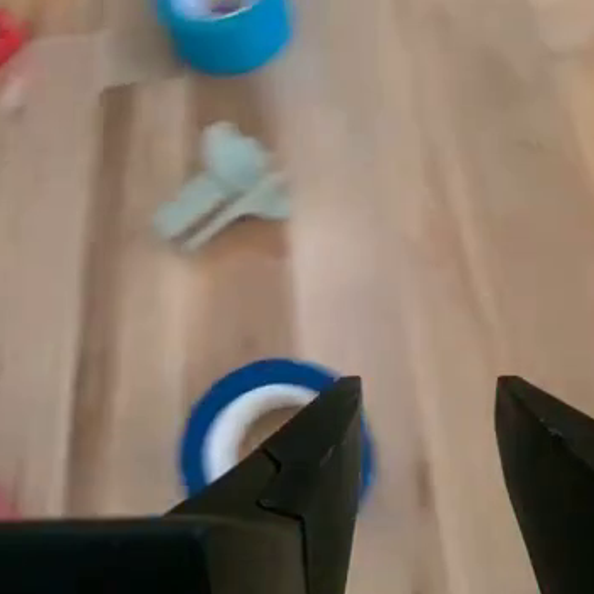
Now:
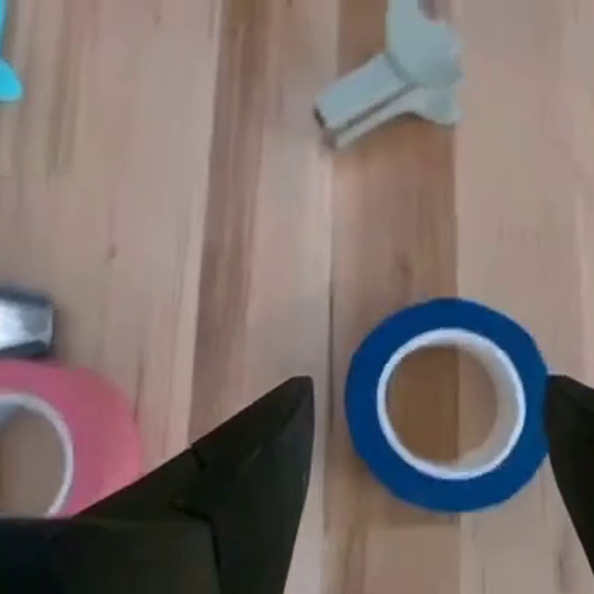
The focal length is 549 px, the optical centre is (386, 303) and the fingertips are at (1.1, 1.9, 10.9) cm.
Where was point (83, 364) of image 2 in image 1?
out of view
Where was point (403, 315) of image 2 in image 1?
[230, 378]
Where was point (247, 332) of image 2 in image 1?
[115, 420]
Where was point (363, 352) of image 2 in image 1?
[197, 415]
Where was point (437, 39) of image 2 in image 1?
[247, 152]
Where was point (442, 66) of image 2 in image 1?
[254, 172]
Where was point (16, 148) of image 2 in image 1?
out of view
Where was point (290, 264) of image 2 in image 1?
[152, 356]
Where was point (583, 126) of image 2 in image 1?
[401, 200]
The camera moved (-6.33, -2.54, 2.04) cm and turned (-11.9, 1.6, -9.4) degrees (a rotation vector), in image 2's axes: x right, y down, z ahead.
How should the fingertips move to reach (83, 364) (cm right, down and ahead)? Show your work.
Match in image 1: out of view, so can't triangulate
Depth ≈ 17.9 cm
Right of the camera = (x - centre x) * depth / focal length = (83 - 386) * 17.9 / 549 = -9.9 cm
Down from the camera = (y - centre y) * depth / focal length = (364 - 303) * 17.9 / 549 = 2.0 cm
From the fingertips = (right, down, depth) - fingertips = (-9.9, 2.0, 17.9) - (1.1, 1.9, 10.9) = (-11.0, 0.1, 7.0) cm
If I closed now, would that point be between the fingertips? no
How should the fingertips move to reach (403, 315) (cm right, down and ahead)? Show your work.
Match in image 1: (230, 378)
Lens distortion: small
Corrected for the turn = (230, 378) rotated by (11.9, -1.6, 9.4) degrees = (213, 236)
Disparity in x = 213 - 403 = -190 px
Pixels from centre = 213 - 386 = -173 px
Depth = (focal length * move right - pixels from centre * move ahead) / disparity = (549 * (-6.33) - (-173) * 2.04) / (-190) = (-3475.17 - (-352.92)) / (-190) = -3122.25 / (-190) = 16.4 cm
Right of the camera = (x - centre x) * depth / focal length = (403 - 386) * 16.4 / 549 = 0.5 cm
Down from the camera = (y - centre y) * depth / focal length = (315 - 303) * 16.4 / 549 = 0.4 cm
From the fingertips = (right, down, depth) - fingertips = (0.5, 0.4, 16.4) - (1.1, 1.9, 10.9) = (-0.6, -1.5, 5.5) cm
If I closed now, would that point be between the fingertips? no
